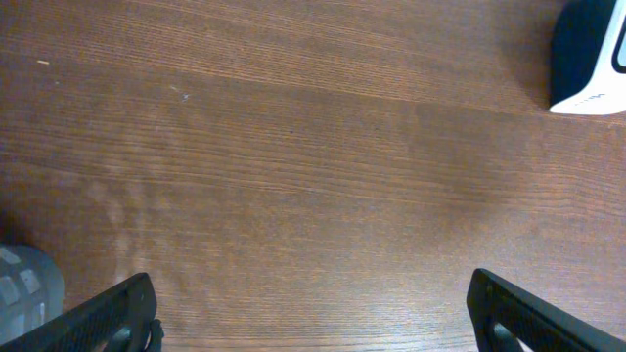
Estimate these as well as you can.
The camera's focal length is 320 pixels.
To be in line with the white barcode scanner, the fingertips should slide 25.9 centimeters to the right.
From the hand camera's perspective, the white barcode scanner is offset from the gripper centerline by 1.5 centimeters up.
